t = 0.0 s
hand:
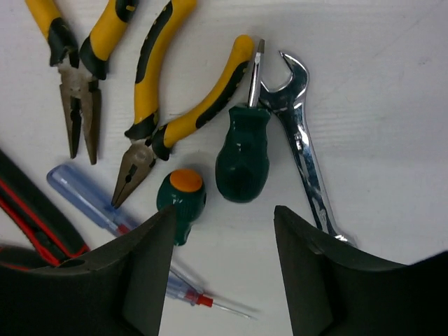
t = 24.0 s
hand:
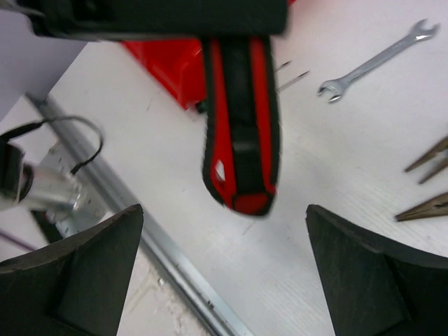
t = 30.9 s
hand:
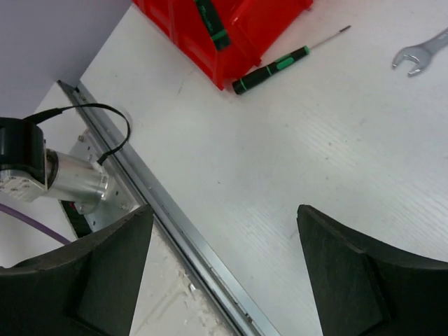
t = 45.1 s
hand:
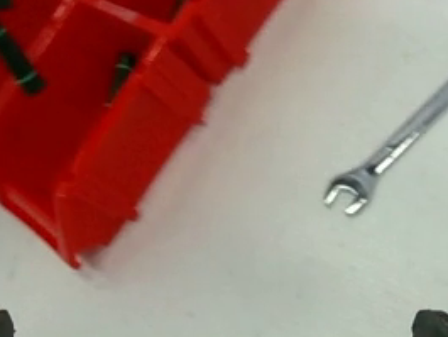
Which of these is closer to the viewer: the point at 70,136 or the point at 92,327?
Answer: The point at 92,327.
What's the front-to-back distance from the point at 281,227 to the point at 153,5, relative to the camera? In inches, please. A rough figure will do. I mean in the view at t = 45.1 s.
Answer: Around 5 in.
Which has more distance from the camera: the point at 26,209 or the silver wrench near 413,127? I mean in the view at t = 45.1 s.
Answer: The point at 26,209.
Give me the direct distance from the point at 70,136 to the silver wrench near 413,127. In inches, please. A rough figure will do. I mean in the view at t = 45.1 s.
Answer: Around 11 in.
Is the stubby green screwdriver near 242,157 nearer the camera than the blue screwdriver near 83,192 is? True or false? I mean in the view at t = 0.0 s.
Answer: True.
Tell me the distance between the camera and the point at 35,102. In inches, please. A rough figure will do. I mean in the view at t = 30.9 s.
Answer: Around 23 in.
